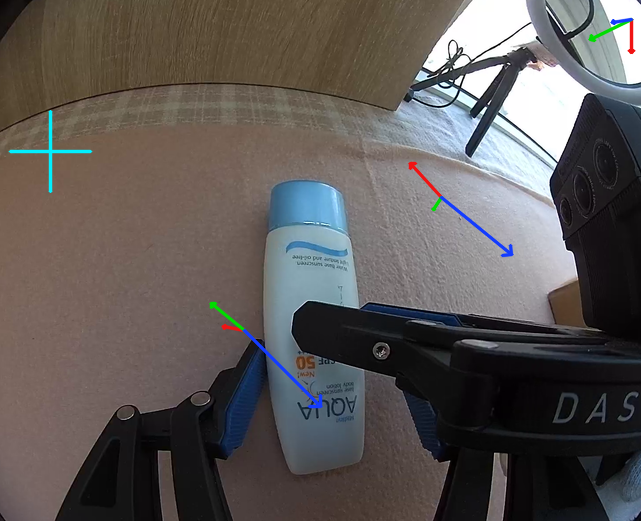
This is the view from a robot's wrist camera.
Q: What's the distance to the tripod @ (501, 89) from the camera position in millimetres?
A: 251 millimeters
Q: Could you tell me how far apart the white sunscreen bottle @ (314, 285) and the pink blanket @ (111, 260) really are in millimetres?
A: 100 millimeters
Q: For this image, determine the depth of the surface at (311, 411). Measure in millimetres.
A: 91 millimeters
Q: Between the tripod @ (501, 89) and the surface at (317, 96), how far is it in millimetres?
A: 257 millimeters
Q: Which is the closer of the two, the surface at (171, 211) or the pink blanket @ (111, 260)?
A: the pink blanket @ (111, 260)
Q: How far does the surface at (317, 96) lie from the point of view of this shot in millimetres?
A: 223 millimeters
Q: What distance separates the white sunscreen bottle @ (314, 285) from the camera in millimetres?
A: 109 millimeters
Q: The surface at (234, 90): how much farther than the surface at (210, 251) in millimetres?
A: 63 millimeters
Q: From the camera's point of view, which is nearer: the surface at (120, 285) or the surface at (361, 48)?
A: the surface at (120, 285)
